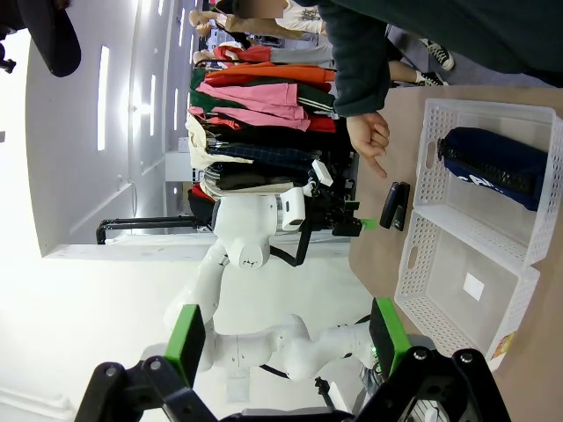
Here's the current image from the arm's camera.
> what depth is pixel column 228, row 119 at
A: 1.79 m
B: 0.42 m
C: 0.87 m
A: 1.79 m
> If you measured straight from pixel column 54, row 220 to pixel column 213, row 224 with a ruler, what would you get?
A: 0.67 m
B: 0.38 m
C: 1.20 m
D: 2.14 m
D: 2.14 m
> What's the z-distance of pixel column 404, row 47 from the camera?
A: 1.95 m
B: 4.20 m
A: 1.95 m
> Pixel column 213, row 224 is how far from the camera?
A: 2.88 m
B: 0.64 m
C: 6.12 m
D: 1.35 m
B: 0.64 m
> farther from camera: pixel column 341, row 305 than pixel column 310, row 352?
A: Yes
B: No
A: Yes
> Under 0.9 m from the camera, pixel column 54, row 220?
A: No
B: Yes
A: No
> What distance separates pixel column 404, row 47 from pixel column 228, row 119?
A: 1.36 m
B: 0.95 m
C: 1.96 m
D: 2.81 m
A: 1.36 m
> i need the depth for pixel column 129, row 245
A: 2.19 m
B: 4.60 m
A: 2.19 m
